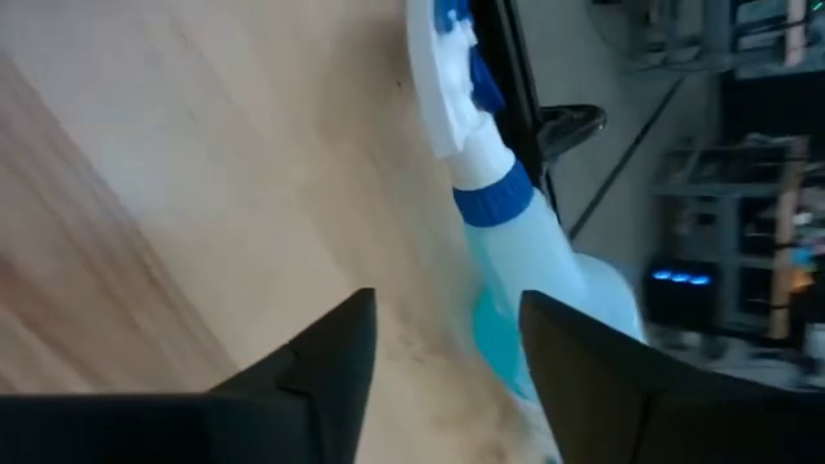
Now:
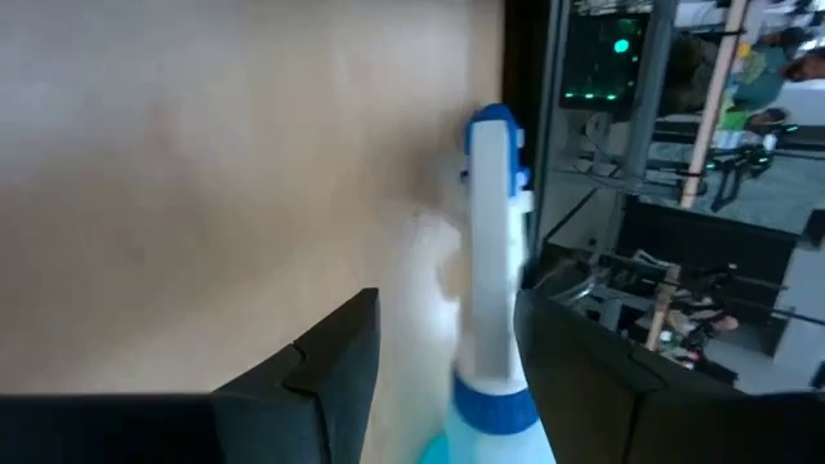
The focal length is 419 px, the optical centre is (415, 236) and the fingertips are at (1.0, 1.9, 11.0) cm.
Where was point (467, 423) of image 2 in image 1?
[474, 226]
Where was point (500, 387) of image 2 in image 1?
[492, 177]
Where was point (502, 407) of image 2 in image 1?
[497, 194]
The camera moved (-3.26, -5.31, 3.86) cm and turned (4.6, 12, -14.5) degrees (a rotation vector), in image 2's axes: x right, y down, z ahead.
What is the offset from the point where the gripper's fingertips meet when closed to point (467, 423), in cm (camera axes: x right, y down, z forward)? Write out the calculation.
Same point in image 1: (474, 226)
Lens distortion: small
Without the rotation = (474, 226) rotated by (-4.6, -12, 14.5) degrees = (383, 263)
Disparity in y = 263 - 423 = -160 px
Pixels from centre = 263 - 236 = 27 px
Depth = (focal length × move down - pixels from centre × move ahead) / disparity = (419 × (-5.31) - 27 × 3.86) / (-160) = (-2224.89 - 104.22) / (-160) = -2329.11 / (-160) = 14.6 cm
Right of the camera = (x - centre x) × depth / focal length = (467 - 415) × 14.6 / 419 = 1.8 cm
Down from the camera = (y - centre y) × depth / focal length = (423 - 236) × 14.6 / 419 = 6.5 cm
From the fingertips = (right, down, depth) - fingertips = (1.8, 6.5, 14.6) - (1.0, 1.9, 11.0) = (0.8, 4.6, 3.6) cm
Would closing now pinch that exact spot? no
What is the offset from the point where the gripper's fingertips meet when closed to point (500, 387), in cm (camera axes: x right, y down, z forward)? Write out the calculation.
Same point in image 1: (492, 177)
Lens distortion: small
Without the rotation = (492, 177) rotated by (-4.6, -12, 14.5) degrees = (412, 221)
Disparity in y = 221 - 387 = -166 px
Pixels from centre = 221 - 236 = -15 px
Depth = (focal length × move down - pixels from centre × move ahead) / disparity = (419 × (-5.31) - (-15) × 3.86) / (-166) = (-2224.89 - (-57.9)) / (-166) = -2166.99 / (-166) = 13.1 cm
Right of the camera = (x - centre x) × depth / focal length = (500 - 415) × 13.1 / 419 = 2.7 cm
Down from the camera = (y - centre y) × depth / focal length = (387 - 236) × 13.1 / 419 = 4.7 cm
From the fingertips = (right, down, depth) - fingertips = (2.7, 4.7, 13.1) - (1.0, 1.9, 11.0) = (1.7, 2.8, 2.1) cm
Would closing now pinch that exact spot? no
